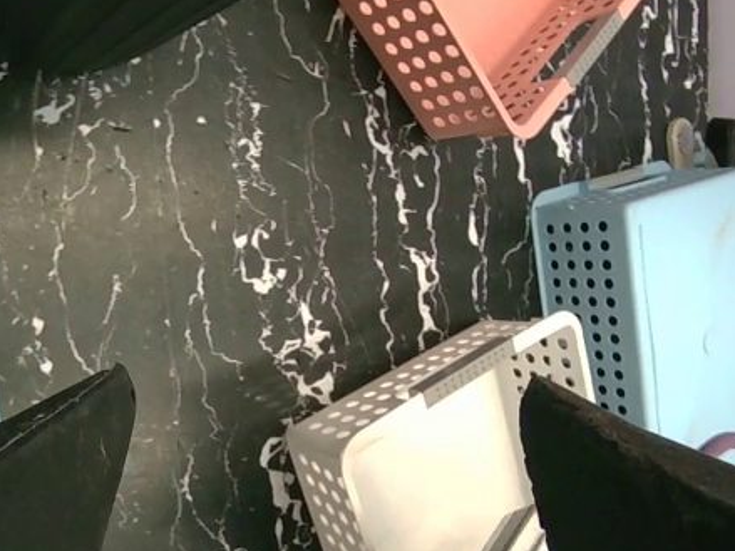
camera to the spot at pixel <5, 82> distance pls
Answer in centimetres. 31.9cm
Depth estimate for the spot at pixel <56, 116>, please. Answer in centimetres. 33.3cm
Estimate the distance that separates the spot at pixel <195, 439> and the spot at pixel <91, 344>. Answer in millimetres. 84mm
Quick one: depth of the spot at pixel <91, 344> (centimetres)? 34.4cm
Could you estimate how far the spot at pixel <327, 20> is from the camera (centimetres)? 42.8cm
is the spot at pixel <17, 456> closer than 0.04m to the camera nope
